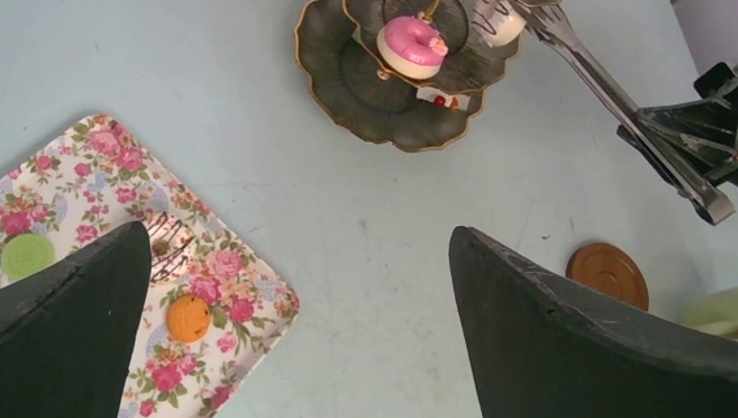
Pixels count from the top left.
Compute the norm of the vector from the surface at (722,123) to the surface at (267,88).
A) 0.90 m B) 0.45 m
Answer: B)
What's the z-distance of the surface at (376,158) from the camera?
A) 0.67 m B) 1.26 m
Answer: A)
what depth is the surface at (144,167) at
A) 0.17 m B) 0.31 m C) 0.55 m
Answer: C)
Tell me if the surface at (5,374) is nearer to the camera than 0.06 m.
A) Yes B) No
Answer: B)
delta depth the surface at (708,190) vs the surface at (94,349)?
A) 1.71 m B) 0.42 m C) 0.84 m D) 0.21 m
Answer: B)
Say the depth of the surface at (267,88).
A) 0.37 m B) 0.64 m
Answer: B)
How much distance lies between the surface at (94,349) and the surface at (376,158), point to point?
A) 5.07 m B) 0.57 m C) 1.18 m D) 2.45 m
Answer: B)
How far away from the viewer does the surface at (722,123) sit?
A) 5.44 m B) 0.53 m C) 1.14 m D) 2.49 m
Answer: B)
